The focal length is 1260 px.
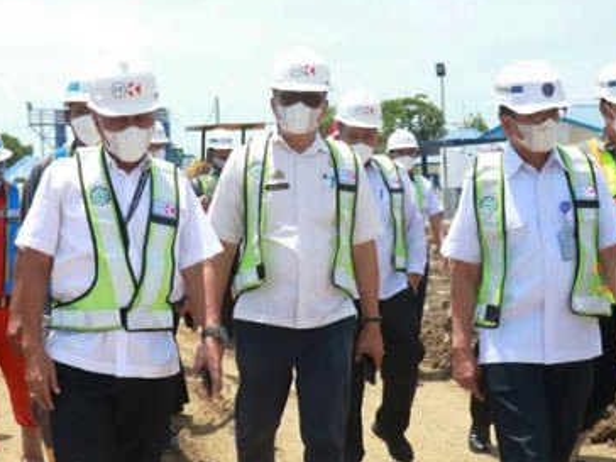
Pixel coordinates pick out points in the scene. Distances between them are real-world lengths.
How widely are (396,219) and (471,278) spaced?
2450mm

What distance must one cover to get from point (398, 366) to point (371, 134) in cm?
154

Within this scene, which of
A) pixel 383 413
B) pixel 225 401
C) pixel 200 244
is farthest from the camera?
pixel 225 401

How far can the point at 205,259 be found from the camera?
5.31 m

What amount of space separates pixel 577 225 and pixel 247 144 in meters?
1.62

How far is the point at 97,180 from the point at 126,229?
233 mm

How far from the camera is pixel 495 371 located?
563 centimetres

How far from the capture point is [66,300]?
503 centimetres

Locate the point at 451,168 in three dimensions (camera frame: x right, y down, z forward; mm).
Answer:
(7437, -3257, 65856)

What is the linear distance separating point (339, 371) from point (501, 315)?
0.83 meters

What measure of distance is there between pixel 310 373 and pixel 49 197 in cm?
162

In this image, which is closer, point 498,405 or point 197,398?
point 498,405

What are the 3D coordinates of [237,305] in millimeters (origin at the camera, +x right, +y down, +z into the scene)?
(-340, 361, 6090)

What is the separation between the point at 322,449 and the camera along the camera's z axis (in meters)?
5.86

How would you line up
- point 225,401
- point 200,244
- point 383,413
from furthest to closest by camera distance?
point 225,401
point 383,413
point 200,244

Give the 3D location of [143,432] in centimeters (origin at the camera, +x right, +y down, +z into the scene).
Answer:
(-68, 83, 514)

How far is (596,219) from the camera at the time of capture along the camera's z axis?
5.78 m

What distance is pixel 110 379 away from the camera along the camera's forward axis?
16.4ft

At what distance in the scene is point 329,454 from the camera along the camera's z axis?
5.88m

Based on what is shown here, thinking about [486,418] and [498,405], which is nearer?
[498,405]

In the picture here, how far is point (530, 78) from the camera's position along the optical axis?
18.8 ft

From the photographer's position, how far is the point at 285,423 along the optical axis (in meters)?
10.0

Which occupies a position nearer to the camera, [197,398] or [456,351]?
[456,351]
